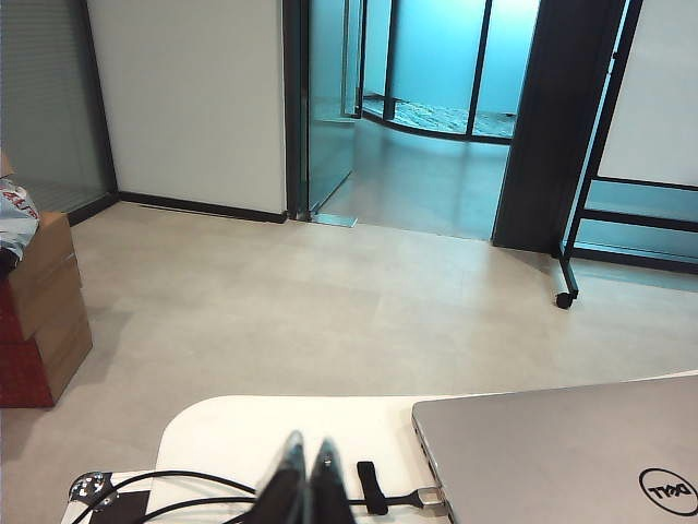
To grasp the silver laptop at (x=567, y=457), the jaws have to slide right.
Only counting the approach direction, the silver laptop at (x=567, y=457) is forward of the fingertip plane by 20 cm.
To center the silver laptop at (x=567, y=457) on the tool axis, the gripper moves 17 cm right and 24 cm down.
